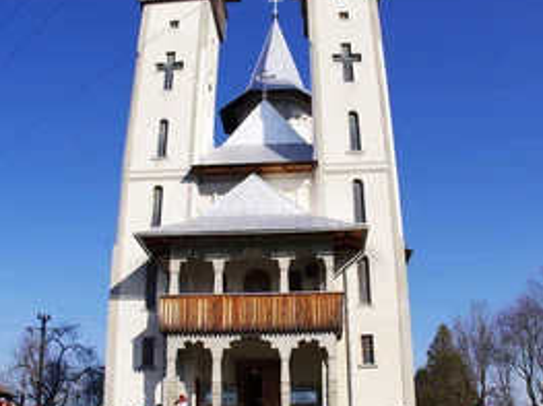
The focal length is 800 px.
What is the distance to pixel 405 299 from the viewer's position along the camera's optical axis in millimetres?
35793

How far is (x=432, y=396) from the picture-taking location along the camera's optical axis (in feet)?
223

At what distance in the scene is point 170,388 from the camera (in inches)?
1265

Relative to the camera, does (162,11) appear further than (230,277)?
Yes

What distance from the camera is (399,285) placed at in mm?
35990

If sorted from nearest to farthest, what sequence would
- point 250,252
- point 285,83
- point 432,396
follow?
point 250,252, point 285,83, point 432,396

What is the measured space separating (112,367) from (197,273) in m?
5.63

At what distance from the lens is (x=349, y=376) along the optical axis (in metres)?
34.3

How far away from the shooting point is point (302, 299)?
31906 millimetres

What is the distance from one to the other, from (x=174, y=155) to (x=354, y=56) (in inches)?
416

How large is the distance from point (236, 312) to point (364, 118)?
13.2 m

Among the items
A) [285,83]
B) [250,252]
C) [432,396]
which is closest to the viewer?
[250,252]

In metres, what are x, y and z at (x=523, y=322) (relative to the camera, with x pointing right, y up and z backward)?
(18.70, -8.88, -58.80)

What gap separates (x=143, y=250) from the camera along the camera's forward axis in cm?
3736

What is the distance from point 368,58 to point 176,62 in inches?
391

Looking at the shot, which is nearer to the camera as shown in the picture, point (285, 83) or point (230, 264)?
point (230, 264)

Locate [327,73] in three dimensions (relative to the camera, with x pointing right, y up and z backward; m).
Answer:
(2.86, 6.66, -40.85)

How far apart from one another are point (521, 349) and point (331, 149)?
2947cm

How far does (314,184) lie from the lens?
39411 millimetres

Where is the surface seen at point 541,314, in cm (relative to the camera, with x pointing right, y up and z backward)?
(1811, -745, -5300)

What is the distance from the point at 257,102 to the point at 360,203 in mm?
19269

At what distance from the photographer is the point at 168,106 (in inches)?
1600

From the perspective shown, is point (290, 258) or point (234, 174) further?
point (234, 174)
